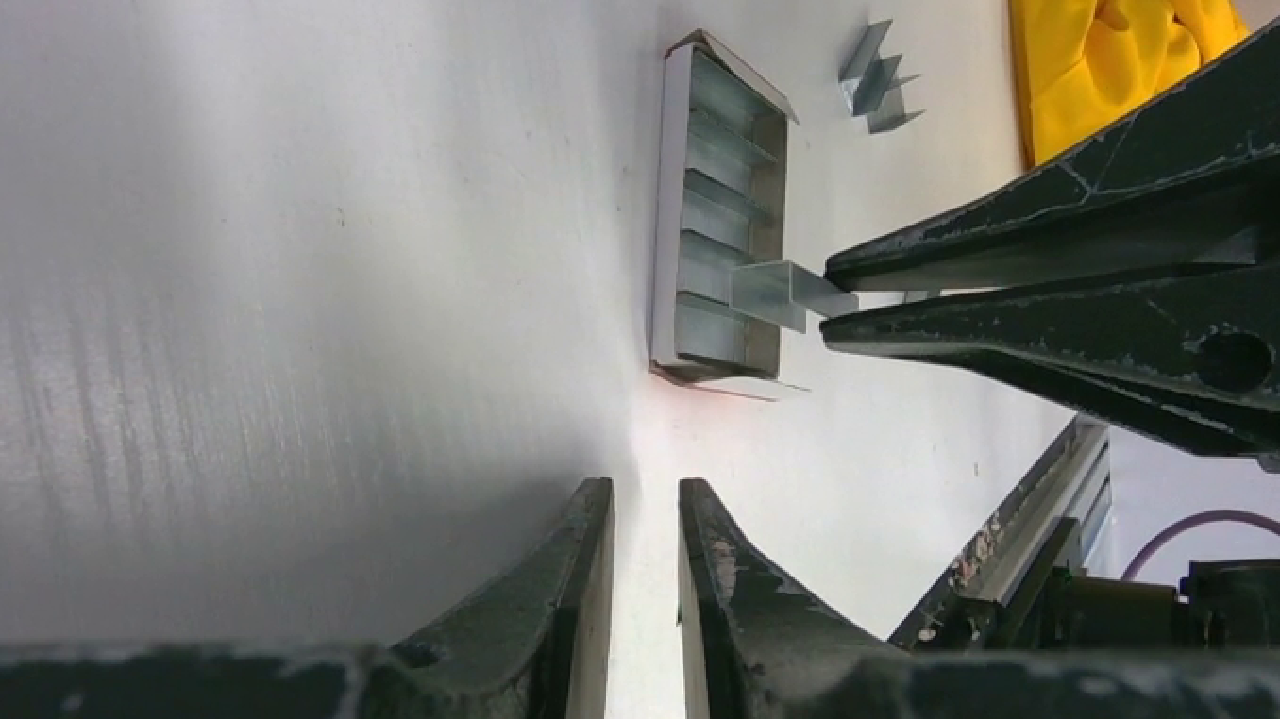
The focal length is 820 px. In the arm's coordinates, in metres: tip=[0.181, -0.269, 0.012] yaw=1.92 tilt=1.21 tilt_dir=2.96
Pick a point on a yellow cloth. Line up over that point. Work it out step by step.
Yellow cloth: pixel (1122, 14)
Where the gripper would land: (603, 495)
Offset right in the image ≈ 0.333 m
Offset up in the image ≈ 0.219 m
Image right, in the arm's axes = (cos(yaw), sin(yaw)) = (cos(1.92), sin(1.92)) = (-0.342, 0.940)
Image up, in the arm's axes = (-sin(yaw), cos(yaw)) = (-0.940, -0.342)
Move = offset right × image right + offset up × image up = 0.333 × (-0.342, 0.940) + 0.219 × (-0.940, -0.342) = (-0.320, 0.238) m
Goal = tip + move = (0.181, -0.269) + (-0.320, 0.238) = (-0.139, -0.031) m
Distance to move = √((-0.320)² + 0.238²) = 0.399 m
Lined up before the move (within 0.02 m)? 0.399 ≥ 0.02, so no
